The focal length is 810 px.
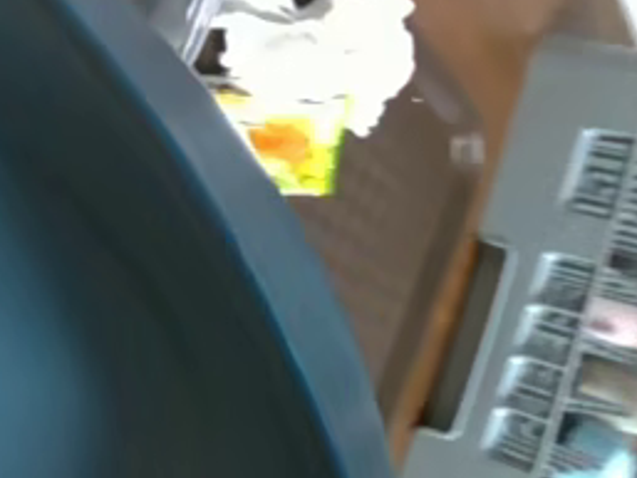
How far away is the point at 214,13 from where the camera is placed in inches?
13.58

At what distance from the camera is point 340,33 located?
0.37m

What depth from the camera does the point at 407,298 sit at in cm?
55.1

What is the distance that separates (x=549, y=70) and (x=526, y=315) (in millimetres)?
189

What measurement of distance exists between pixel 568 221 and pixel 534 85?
112 millimetres

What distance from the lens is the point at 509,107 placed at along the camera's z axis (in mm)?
610

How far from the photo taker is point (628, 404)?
804 mm

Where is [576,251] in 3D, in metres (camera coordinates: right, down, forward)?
(0.186, 0.009, 0.568)

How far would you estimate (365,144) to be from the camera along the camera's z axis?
0.47m

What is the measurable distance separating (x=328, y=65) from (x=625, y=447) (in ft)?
1.94

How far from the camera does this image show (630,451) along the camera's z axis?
794 mm

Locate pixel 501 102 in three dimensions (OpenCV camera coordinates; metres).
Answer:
(0.137, -0.101, 0.597)

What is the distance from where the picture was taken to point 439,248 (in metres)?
0.57

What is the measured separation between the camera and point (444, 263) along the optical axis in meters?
0.58

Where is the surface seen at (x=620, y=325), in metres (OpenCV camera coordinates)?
(0.298, 0.085, 0.765)

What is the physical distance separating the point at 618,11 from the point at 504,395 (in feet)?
1.31

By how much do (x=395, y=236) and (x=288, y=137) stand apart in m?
0.15

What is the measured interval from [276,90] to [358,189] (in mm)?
125
